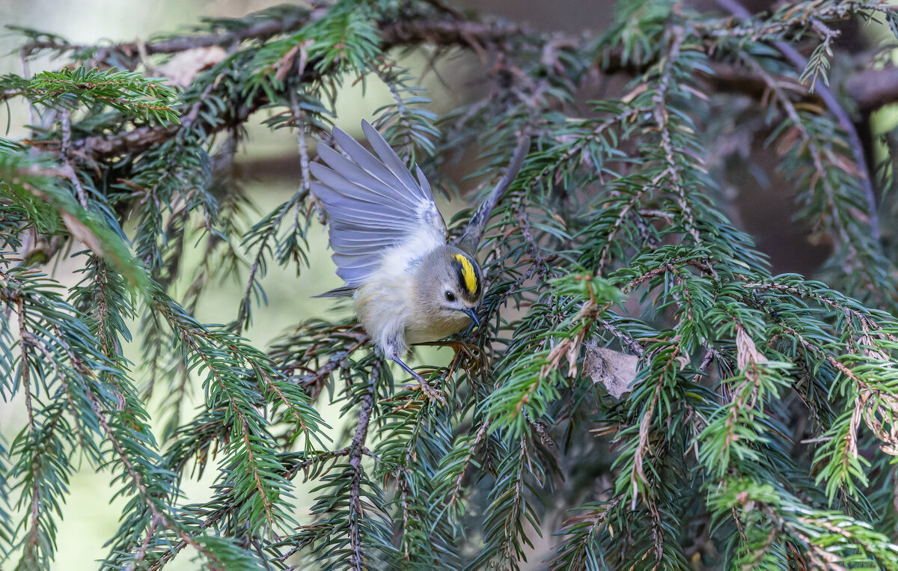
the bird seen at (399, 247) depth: 287 mm
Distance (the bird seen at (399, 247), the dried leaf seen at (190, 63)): 105 mm
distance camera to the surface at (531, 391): 177 mm
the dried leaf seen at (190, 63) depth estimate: 292 mm
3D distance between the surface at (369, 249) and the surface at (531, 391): 118 mm
